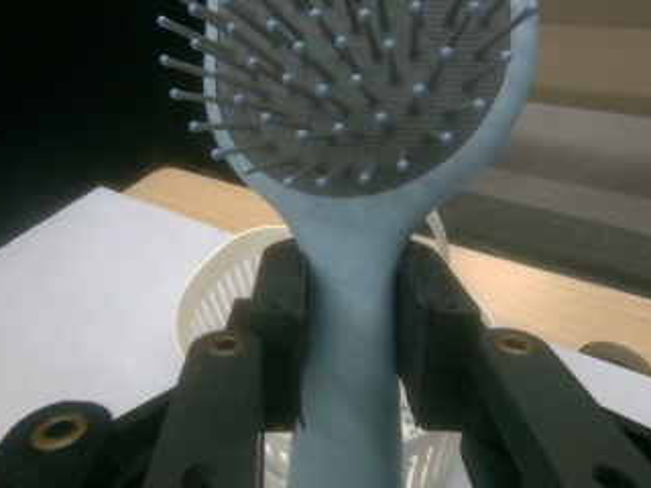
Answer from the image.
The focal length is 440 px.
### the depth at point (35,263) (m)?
0.427 m

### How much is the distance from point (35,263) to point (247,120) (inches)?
17.2 in

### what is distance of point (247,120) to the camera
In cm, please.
8.8 cm

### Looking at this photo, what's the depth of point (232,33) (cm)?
8.2 cm

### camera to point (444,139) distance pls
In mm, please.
84 mm

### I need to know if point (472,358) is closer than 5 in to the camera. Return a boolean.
true

